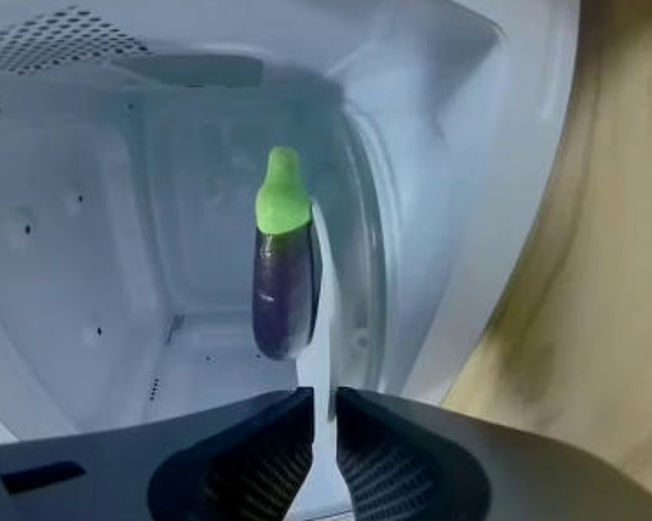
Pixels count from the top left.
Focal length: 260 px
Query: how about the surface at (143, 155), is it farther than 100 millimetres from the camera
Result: yes
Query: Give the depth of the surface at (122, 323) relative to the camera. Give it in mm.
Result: 229 millimetres
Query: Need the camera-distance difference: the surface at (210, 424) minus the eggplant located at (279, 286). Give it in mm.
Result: -51 millimetres
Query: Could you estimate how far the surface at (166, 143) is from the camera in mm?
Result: 224 millimetres
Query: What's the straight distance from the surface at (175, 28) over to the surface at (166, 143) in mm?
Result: 197 millimetres
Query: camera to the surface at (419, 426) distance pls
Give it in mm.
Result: 66 millimetres
